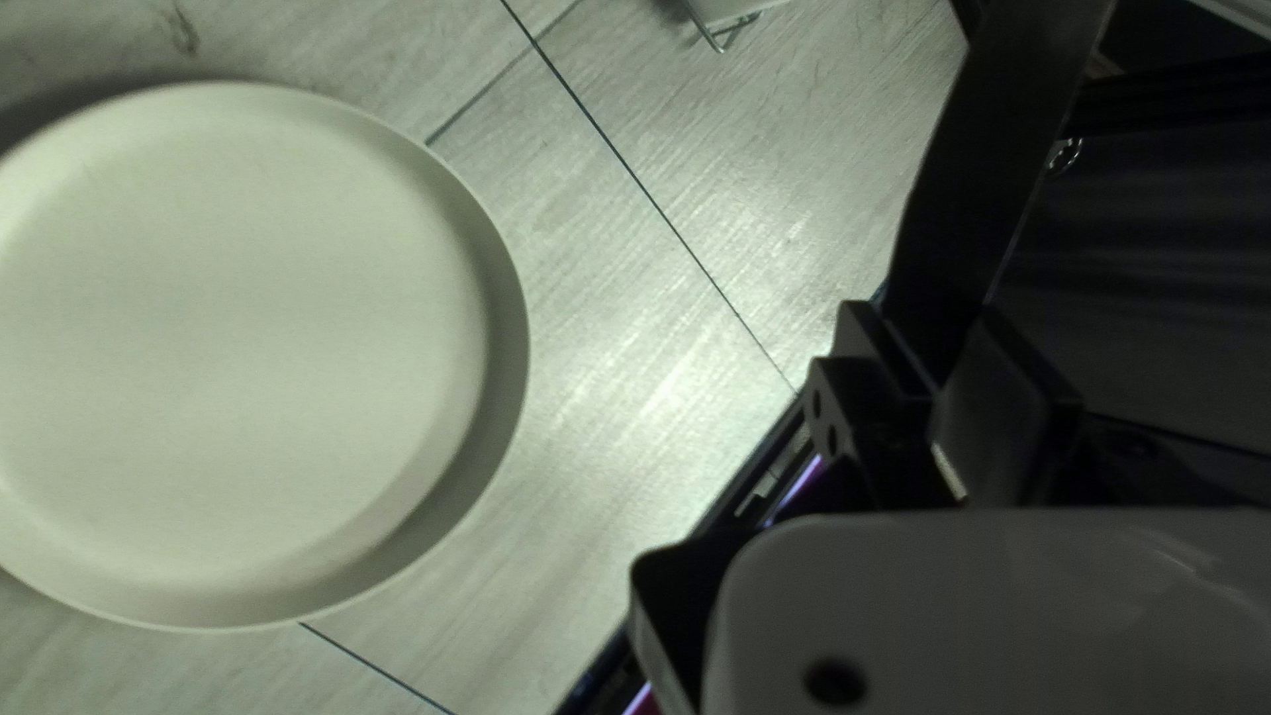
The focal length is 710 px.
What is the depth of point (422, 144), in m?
0.350
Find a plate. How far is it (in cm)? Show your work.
Position in the image: (267, 333)
Endpoints: (264, 85), (264, 625)
Size in the image = 625 − 85 = 540 px
Actual size ≈ 25.2 cm
Depth = focal length × actual size / size in the image = 710 × 25.2 / 540 = 33.1 cm
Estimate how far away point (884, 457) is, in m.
0.110
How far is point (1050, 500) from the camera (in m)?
0.118
